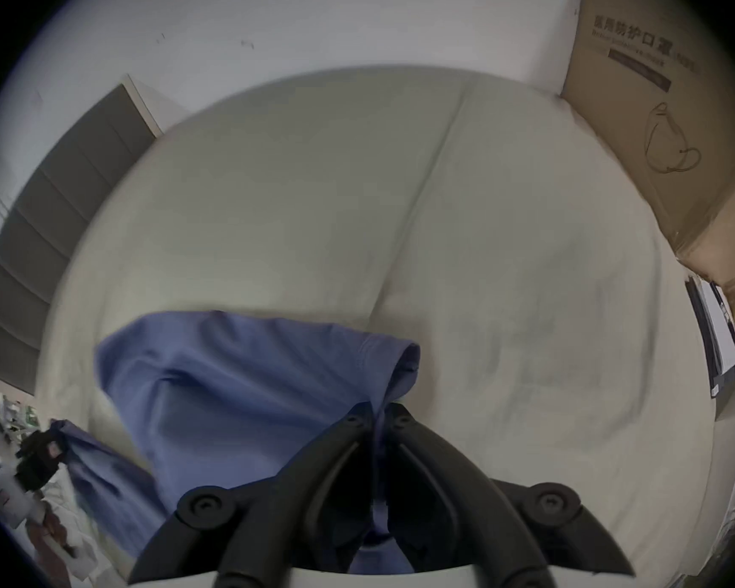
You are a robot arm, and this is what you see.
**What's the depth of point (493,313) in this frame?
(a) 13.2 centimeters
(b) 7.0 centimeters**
a

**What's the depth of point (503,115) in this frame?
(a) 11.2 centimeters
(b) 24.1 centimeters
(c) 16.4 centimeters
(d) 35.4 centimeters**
b

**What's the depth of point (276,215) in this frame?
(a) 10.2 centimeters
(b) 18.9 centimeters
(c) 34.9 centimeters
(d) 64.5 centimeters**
b

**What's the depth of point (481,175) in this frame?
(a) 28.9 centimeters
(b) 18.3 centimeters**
b

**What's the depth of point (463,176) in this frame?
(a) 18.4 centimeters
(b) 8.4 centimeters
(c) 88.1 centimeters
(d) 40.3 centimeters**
a

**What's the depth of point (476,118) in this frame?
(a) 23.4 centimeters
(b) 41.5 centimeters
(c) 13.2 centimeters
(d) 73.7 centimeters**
a

